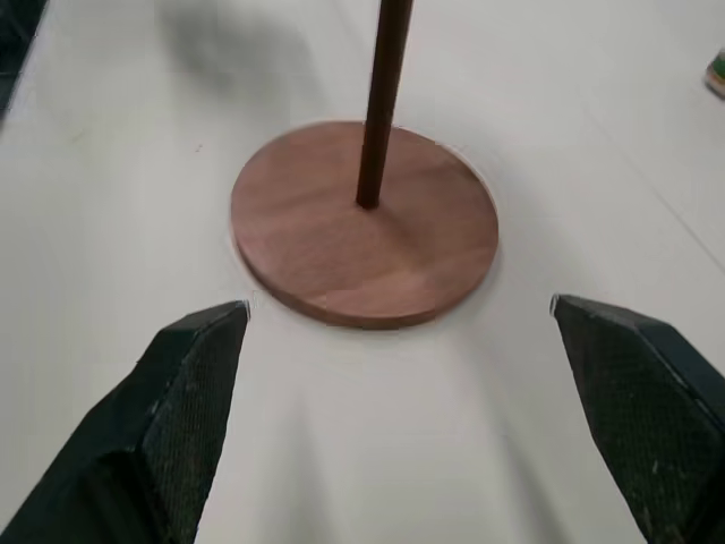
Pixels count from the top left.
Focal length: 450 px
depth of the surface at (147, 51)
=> Roughly 31.8 centimetres from the viewpoint.
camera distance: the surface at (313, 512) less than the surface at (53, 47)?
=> Yes
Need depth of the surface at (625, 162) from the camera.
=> It's roughly 30.6 centimetres from the lens.
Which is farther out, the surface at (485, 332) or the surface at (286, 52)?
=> The surface at (286, 52) is the farther one.
